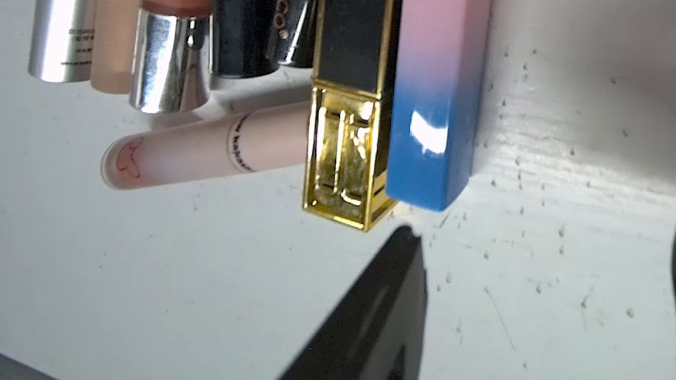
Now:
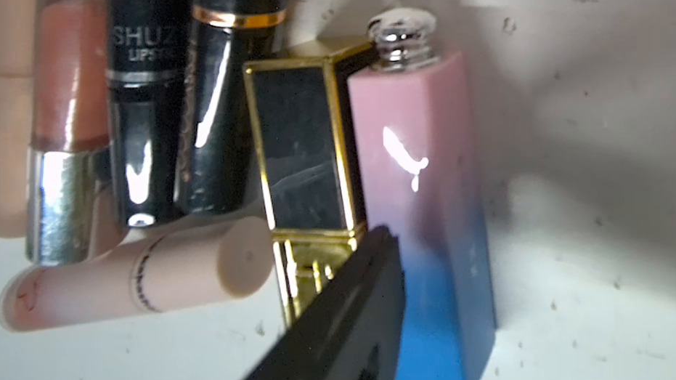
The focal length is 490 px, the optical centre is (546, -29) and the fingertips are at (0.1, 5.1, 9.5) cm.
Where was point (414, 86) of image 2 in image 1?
out of view
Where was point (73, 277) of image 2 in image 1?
[174, 141]
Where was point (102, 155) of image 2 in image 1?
[201, 20]
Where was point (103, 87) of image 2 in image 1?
out of view
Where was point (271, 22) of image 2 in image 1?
out of view
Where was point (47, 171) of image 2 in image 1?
[153, 30]
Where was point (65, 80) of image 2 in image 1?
out of view
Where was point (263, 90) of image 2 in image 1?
out of view
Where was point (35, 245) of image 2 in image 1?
[137, 95]
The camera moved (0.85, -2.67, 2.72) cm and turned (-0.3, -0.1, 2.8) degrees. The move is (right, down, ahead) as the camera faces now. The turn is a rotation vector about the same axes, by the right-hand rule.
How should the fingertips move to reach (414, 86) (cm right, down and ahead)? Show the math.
Match in image 1: out of view, so can't triangulate
Depth by eye: about 10.3 cm
Right of the camera: about -2.8 cm
Down from the camera: about 2.2 cm
Offset = (right, down, depth) - fingertips = (-2.8, 2.2, 10.3) - (0.1, 5.1, 9.5) = (-2.9, -2.9, 0.8) cm
Between the fingers? no
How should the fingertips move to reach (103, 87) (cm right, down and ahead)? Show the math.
Match in image 1: out of view, so can't triangulate
Depth by eye: about 13.3 cm
Right of the camera: about -12.1 cm
Down from the camera: about 2.9 cm
Offset = (right, down, depth) - fingertips = (-12.1, 2.9, 13.3) - (0.1, 5.1, 9.5) = (-12.2, -2.2, 3.8) cm
Between the fingers? no
